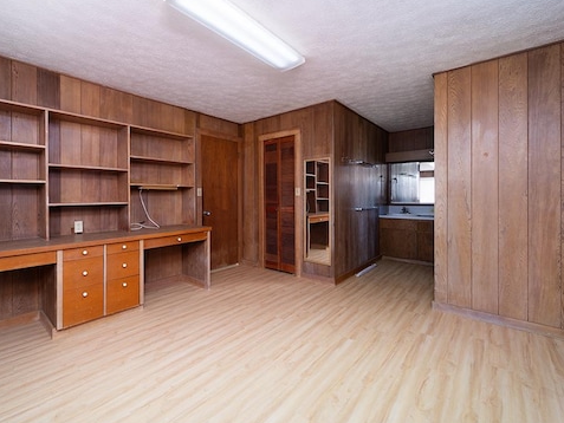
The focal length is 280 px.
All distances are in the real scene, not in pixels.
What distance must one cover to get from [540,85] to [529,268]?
5.28 ft

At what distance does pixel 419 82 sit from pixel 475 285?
2.21 m

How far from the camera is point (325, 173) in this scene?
4103 mm

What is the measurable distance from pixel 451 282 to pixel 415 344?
1.01 m

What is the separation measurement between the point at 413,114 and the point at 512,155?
2.06 m

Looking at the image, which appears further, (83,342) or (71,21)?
(83,342)

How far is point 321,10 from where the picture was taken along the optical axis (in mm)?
1916

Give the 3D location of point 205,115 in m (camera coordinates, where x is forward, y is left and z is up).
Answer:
(4.19, 1.21, 1.50)

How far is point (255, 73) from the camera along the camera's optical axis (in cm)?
285

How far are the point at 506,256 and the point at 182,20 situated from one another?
3447mm

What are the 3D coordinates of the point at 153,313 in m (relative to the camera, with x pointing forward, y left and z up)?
(2.80, 1.33, -1.03)

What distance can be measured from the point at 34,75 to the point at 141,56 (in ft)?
3.75

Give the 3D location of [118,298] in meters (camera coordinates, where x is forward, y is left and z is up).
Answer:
(2.63, 1.61, -0.84)

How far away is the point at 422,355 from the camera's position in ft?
7.78

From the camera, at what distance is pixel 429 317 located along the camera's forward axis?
309 cm

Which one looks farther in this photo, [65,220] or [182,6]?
[65,220]

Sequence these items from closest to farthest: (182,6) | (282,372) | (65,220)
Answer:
(182,6)
(282,372)
(65,220)

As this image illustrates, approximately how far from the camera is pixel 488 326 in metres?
2.96

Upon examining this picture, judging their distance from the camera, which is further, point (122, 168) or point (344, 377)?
point (122, 168)

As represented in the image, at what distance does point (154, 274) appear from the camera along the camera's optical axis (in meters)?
3.58

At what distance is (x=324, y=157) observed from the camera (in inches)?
159

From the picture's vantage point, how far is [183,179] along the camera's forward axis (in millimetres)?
3904

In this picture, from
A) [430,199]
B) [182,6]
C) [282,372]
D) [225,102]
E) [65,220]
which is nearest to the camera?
[182,6]
